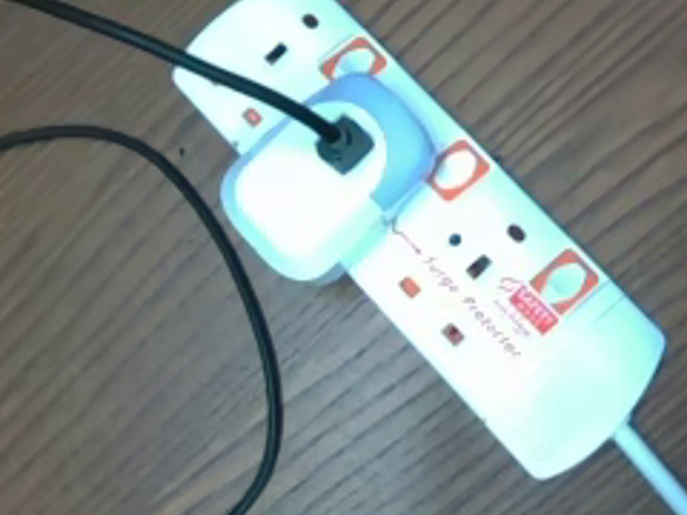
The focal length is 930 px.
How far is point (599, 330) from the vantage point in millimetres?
316

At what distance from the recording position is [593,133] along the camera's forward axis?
0.351 m

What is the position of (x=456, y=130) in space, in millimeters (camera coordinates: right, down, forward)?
(40, -45, 339)

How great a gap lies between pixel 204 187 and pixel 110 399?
0.309ft

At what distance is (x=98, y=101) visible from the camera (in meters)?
0.387

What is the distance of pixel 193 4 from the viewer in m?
0.385

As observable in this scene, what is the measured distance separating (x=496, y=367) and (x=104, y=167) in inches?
7.10

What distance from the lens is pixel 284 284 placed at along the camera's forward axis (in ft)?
1.194

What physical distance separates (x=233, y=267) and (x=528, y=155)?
0.395 ft

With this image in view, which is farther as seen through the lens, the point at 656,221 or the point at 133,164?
the point at 133,164

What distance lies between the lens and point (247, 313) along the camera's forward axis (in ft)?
1.195

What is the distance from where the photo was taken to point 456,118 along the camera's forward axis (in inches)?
14.17

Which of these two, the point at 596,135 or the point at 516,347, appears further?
the point at 596,135

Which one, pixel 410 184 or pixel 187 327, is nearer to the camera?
pixel 410 184

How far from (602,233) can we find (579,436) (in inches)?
3.05

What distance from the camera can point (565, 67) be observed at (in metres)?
0.356

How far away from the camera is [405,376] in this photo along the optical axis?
1.155 ft

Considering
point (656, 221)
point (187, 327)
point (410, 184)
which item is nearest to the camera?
point (410, 184)

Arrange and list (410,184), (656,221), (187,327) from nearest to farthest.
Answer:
(410,184)
(656,221)
(187,327)

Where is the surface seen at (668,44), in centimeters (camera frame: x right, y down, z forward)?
(11.8, -7.7, 35.0)

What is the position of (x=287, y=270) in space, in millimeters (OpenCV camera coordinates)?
(-19, 5, 311)

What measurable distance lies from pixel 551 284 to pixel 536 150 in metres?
0.058

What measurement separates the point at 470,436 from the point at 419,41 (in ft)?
0.499
